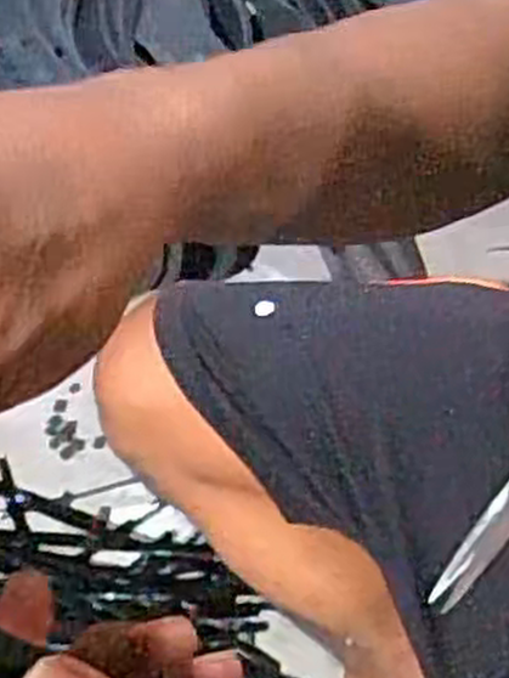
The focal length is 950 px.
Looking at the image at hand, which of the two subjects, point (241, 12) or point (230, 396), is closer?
point (230, 396)

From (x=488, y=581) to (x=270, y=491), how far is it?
135mm

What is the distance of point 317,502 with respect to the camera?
0.575 metres

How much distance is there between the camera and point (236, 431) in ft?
1.895

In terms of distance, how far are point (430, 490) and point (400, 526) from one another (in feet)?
0.089

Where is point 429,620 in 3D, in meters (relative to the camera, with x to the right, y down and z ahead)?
(0.099, 0.155, 0.549)

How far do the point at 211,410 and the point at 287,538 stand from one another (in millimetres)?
93

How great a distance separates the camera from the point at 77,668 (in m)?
0.221

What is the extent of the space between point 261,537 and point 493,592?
14.2cm

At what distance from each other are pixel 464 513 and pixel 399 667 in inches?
4.66

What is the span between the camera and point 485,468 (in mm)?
556

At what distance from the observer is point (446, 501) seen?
56.1cm

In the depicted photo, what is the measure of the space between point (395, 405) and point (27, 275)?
1.360 feet

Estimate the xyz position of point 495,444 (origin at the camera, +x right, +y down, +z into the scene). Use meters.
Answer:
(0.141, 0.061, 0.556)

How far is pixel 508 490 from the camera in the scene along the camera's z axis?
0.550 metres

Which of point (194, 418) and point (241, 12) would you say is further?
point (241, 12)

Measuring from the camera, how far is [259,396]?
57.9cm

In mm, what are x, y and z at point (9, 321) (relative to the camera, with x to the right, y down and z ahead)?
(-45, -4, 182)

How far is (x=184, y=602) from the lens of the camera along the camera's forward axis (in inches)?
28.82

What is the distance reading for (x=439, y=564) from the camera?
55.6 cm
